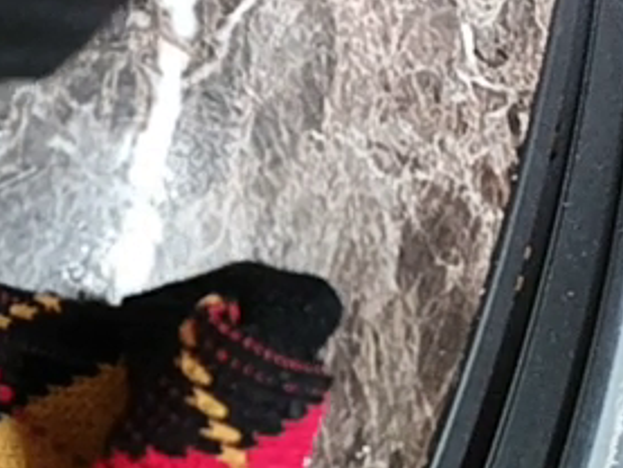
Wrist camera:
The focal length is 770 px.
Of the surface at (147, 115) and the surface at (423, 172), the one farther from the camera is the surface at (423, 172).
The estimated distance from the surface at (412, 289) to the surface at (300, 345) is 3 in.
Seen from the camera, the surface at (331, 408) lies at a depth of 5 in.
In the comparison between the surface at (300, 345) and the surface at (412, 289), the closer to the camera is the surface at (300, 345).
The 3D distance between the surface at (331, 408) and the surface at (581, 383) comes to 3 in.
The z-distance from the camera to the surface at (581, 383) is 7 in.
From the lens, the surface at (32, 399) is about 3 in away.
